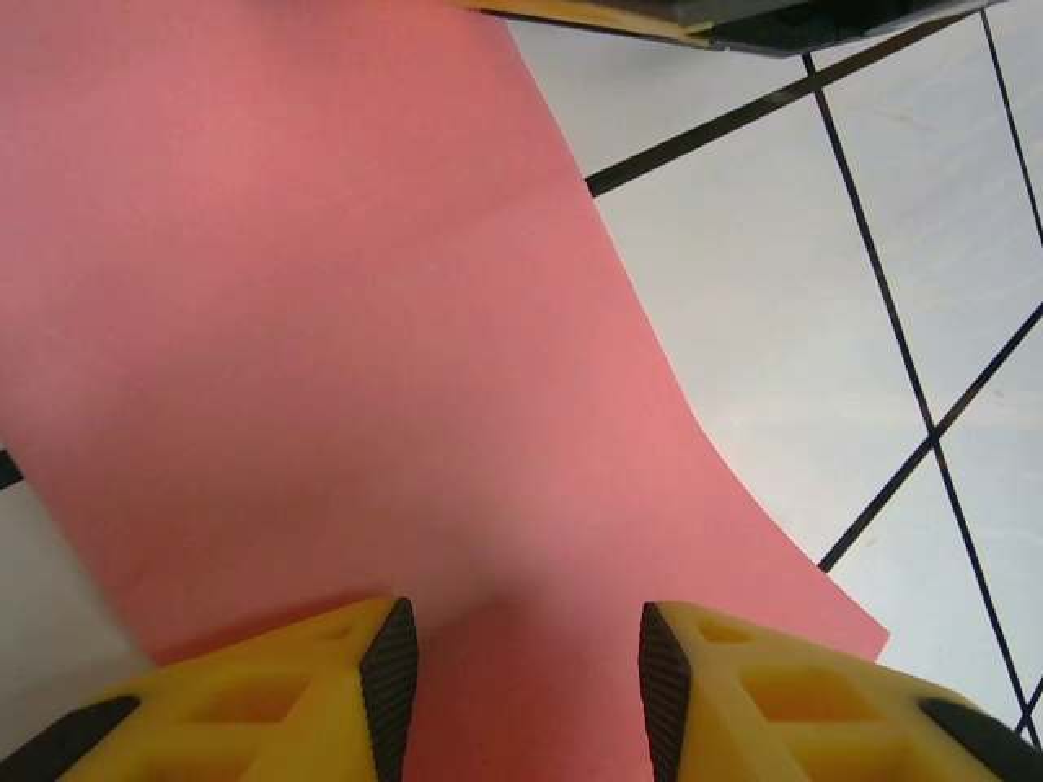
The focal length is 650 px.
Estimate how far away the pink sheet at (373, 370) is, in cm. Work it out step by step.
True size ≈ 9.3 cm
Edges: (79, 555), (600, 228)
Size in pixels = √((600 - 79)² + (555 - 228)²) = 615 px
Distance = focal length × true size / size in pixels = 650 × 9.3 / 615 = 9.8 cm
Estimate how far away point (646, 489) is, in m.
0.121
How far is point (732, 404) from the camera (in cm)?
13.5
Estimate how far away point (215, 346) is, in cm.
8.4
